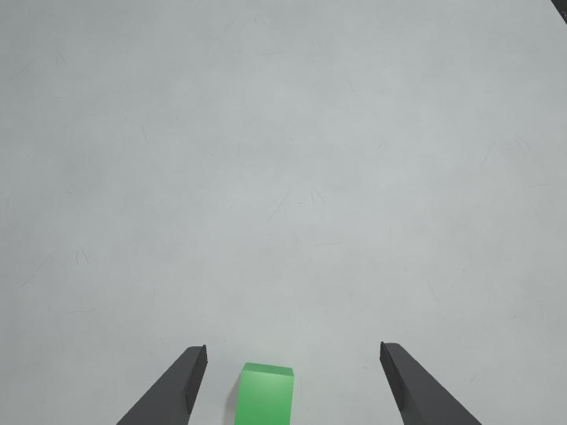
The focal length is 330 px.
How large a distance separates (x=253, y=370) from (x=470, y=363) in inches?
5.50

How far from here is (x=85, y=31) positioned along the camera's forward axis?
282 millimetres

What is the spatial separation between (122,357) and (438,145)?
0.268 m

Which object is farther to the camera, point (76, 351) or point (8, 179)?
point (8, 179)

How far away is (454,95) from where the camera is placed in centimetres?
27.0

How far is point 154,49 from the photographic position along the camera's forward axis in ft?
0.911

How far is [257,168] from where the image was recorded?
9.76 inches

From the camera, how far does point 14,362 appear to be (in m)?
0.206

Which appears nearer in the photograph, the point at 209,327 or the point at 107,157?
the point at 209,327

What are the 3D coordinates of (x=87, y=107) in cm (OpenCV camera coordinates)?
(-15.4, -8.3, 26.0)

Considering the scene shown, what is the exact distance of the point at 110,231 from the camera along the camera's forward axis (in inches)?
9.12

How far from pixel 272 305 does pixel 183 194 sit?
0.102 meters

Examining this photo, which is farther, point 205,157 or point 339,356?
point 205,157

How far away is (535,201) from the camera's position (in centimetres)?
24.5

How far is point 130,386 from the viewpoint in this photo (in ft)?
0.668

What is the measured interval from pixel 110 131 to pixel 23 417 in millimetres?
195

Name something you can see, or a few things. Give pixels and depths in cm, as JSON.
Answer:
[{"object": "block", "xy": [264, 395], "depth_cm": 17.8}]

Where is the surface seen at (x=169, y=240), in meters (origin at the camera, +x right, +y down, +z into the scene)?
(-0.079, 0.020, 0.231)
